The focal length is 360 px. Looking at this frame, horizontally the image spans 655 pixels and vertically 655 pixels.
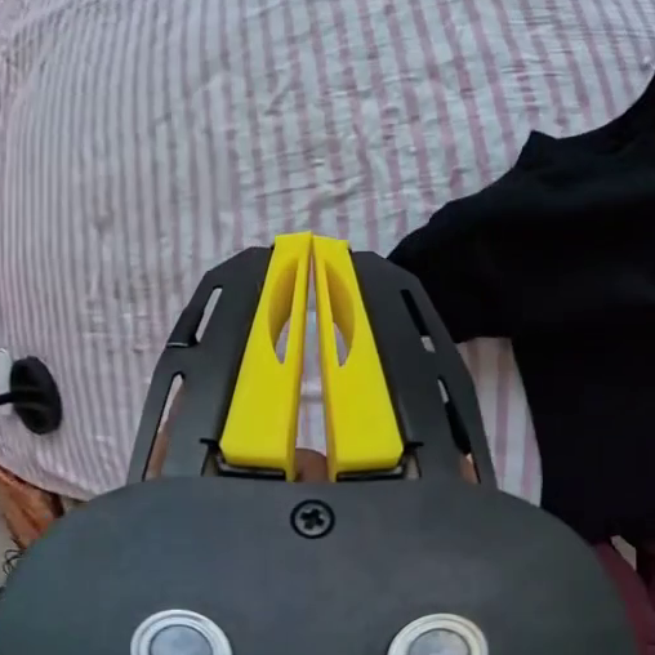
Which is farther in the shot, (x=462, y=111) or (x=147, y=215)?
(x=147, y=215)

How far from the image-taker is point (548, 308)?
0.41 metres

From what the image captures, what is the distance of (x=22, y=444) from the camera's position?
30.86 inches

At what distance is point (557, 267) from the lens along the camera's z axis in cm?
40.1

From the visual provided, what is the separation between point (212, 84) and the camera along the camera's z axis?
0.49 m

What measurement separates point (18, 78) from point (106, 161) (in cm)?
53.5

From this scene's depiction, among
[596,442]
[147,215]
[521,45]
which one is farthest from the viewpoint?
[147,215]

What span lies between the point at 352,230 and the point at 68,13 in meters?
0.92

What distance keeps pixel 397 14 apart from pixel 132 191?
543 millimetres

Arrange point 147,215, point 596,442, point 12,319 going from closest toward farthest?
point 596,442, point 147,215, point 12,319

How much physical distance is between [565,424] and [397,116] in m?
0.49

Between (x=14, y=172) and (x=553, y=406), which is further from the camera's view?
(x=14, y=172)

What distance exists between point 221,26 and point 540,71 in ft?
1.73

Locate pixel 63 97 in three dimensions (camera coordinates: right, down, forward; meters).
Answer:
(-0.602, -0.486, 0.567)

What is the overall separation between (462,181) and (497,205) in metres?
0.06

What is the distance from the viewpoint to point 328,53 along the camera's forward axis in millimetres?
437

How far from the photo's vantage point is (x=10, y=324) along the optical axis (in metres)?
0.72

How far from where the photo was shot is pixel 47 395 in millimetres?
703

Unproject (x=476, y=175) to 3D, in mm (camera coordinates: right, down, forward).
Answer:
(200, -189, 426)

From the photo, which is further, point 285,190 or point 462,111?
point 285,190

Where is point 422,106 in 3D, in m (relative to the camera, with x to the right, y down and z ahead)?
(0.137, -0.296, 0.428)

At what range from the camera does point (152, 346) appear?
615 mm

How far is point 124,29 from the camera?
19.77 inches
